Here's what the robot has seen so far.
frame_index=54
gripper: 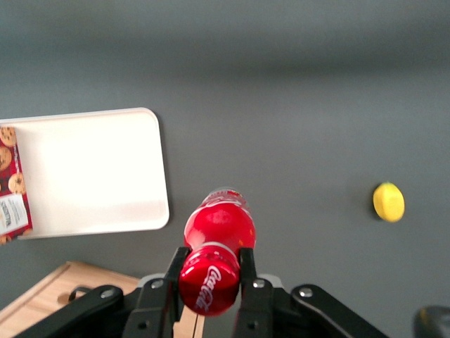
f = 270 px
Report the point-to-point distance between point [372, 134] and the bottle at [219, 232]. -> About 54.4 centimetres, straight-line.
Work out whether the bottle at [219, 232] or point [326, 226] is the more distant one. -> Point [326, 226] is farther.
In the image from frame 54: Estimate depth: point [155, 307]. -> That's 9.8 centimetres.
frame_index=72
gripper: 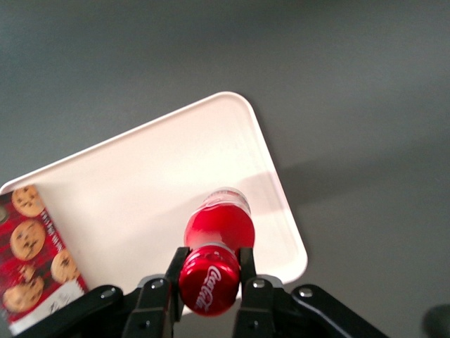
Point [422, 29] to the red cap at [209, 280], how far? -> Close to 35.2 centimetres.
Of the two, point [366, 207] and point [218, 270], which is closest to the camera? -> Point [218, 270] is nearer the lens.
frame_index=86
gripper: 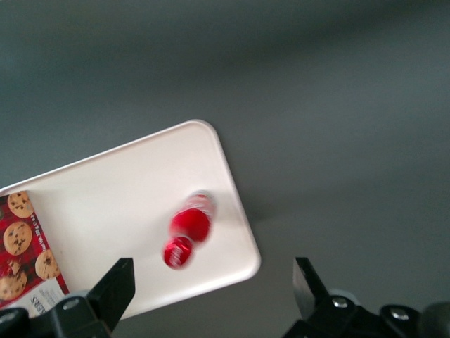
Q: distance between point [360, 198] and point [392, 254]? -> Best guess: 11.5 centimetres.
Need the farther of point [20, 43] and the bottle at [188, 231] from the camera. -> The more distant is point [20, 43].
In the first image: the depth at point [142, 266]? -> It's 63.2 centimetres away.
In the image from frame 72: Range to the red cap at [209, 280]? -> The depth is 11.6 centimetres.
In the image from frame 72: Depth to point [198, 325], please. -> I'd say 39.6 centimetres.
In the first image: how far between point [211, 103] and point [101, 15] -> Looks like 28.2 centimetres.
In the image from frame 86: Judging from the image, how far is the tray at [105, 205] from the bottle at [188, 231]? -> roughly 21.7 centimetres
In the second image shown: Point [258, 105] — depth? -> 32.6 centimetres.
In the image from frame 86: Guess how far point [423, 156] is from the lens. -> 43.9 centimetres or so.
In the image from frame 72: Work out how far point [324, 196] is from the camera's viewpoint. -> About 34.4 centimetres from the camera.
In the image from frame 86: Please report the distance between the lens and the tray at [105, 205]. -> Approximately 44.7 centimetres.
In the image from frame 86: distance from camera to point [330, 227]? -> I'd say 45.2 centimetres.
